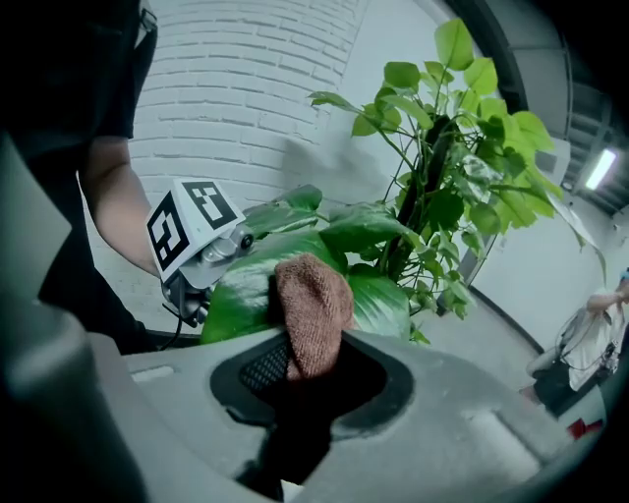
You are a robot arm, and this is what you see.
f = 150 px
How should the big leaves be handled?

Support each leaf gently and avoid bending or pulling it, as it could tear.

How far is the point at column 209, row 266 from where the picture was taken?

113mm

Please report the distance between the lens and the point at column 342, row 180.

577mm

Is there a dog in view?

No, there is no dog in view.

distance camera the brown terry cloth at column 313, row 301

93mm

Would you say the point at column 246, row 154 is behind the point at column 448, row 315, depth-wise, from the camera's view? Reply YES or NO.

NO

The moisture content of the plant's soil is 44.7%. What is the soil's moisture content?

The soil's moisture content is 44.7%.

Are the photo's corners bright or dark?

The corners are dark, with heavy shadowing around the edge of the wide-angle view.

